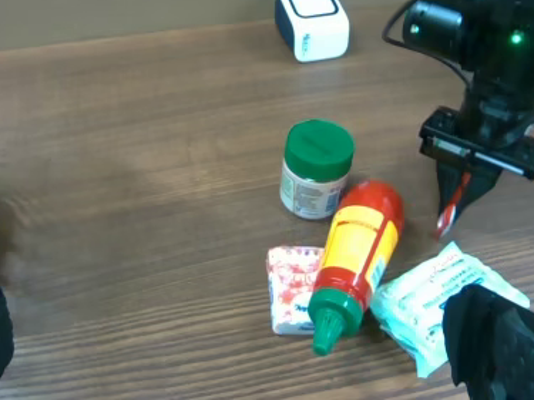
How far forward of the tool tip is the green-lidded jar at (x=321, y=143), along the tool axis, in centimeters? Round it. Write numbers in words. thirty-three centimetres
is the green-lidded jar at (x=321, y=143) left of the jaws no
